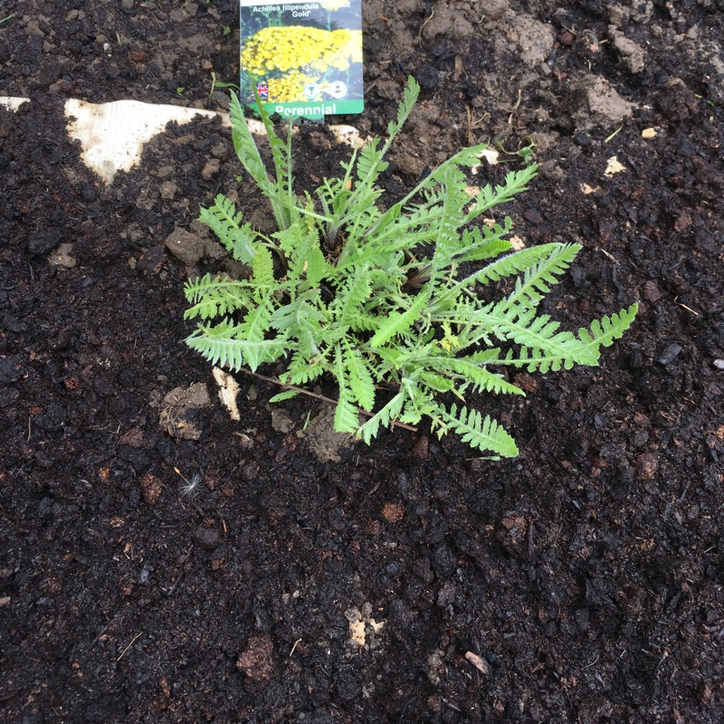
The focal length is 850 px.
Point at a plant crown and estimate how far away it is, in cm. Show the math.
Location: (388, 291)
Edge pixels: (204, 219), (598, 353)
Span in pixels = √((598 − 204)² + (353 − 219)²) = 416 px
Physical span ≈ 28.0 cm
Distance = focal length × physical span ÷ span in pixels = 850 × 28.0 ÷ 416 = 57.2 cm
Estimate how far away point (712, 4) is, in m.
0.740
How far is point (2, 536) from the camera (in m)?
0.561
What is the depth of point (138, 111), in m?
0.666
